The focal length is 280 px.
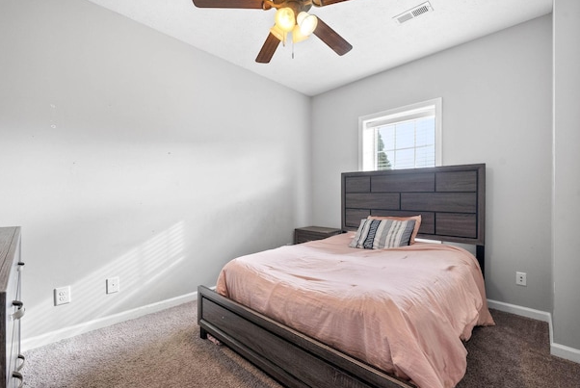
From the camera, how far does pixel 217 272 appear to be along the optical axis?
3.22m

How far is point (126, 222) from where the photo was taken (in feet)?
8.39

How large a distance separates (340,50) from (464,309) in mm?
2009

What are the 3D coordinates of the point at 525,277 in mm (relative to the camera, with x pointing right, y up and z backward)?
(2142, -760, -2492)

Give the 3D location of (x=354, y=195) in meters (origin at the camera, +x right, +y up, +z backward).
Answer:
(0.83, -0.02, -3.59)

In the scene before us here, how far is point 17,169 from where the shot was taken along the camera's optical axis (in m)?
2.06

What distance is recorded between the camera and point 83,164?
2.33 meters

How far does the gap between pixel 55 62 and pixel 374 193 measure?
3209 mm

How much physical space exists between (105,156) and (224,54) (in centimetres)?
167

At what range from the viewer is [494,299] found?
265cm

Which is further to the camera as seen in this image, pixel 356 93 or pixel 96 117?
pixel 356 93

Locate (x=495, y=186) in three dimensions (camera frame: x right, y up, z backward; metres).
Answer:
(1.97, 0.07, -2.64)

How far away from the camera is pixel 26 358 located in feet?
6.44

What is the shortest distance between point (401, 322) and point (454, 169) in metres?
2.07

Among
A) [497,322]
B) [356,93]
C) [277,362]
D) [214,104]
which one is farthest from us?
[356,93]

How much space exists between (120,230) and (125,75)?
139 centimetres

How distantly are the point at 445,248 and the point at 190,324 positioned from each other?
2.33 metres

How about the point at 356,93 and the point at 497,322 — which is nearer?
the point at 497,322

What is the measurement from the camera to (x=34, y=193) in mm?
2113

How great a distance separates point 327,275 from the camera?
71.2 inches

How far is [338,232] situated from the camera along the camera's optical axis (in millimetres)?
3709

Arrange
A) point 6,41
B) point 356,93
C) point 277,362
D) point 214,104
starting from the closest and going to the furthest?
point 277,362 → point 6,41 → point 214,104 → point 356,93

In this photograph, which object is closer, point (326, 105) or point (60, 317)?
point (60, 317)
